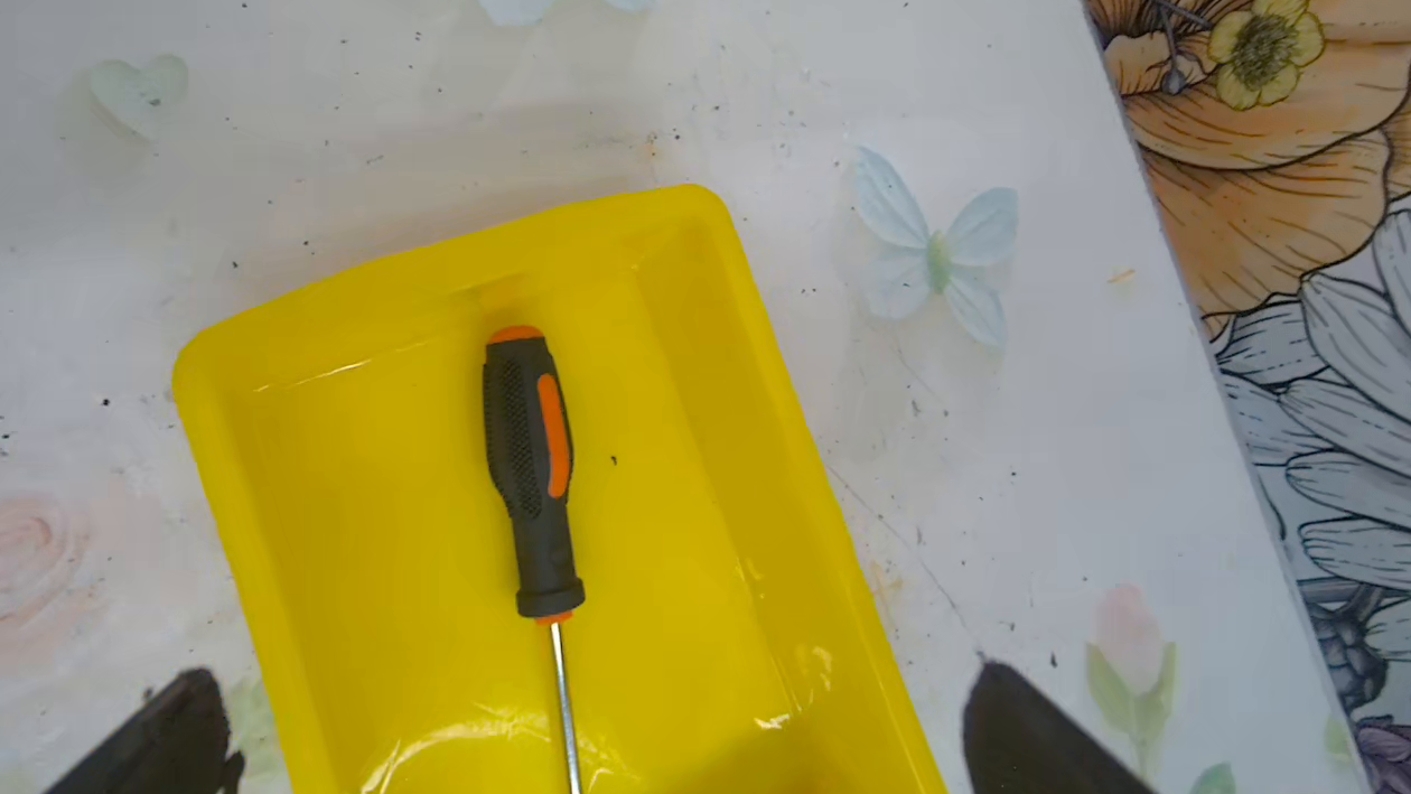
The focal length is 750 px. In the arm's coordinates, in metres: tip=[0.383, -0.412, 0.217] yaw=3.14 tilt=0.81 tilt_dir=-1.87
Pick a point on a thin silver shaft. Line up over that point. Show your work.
Thin silver shaft: at (570, 732)
Where the gripper would land: (440, 605)
Gap right in the picture: about 0.049 m
Gap up in the picture: about -0.042 m
Picture right, in the arm's axes = (cos(yaw), sin(yaw)) = (cos(3.14), sin(3.14)) = (-1.000, 0.002)
Picture up, in the arm's axes = (-sin(yaw), cos(yaw)) = (-0.002, -1.000)
Move = gap right * picture right + gap up * picture up = 0.049 * (-1.000, 0.002) + (-0.042) * (-0.002, -1.000) = (-0.049, 0.042) m
New position = tip + move = (0.383, -0.412) + (-0.049, 0.042) = (0.334, -0.370) m
Distance to move = sqrt((-0.049)^2 + 0.042^2) = 0.065 m
Lined up already (within 0.02 m)? 0.065 >= 0.02, so no
